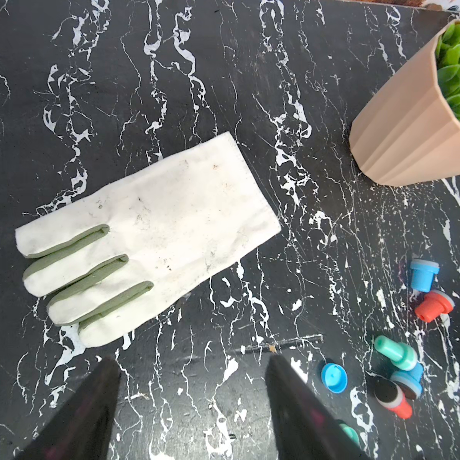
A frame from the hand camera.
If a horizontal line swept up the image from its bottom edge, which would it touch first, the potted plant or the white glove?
The white glove.
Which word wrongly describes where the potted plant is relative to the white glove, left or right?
Left.
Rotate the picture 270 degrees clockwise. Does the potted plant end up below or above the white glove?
Above.
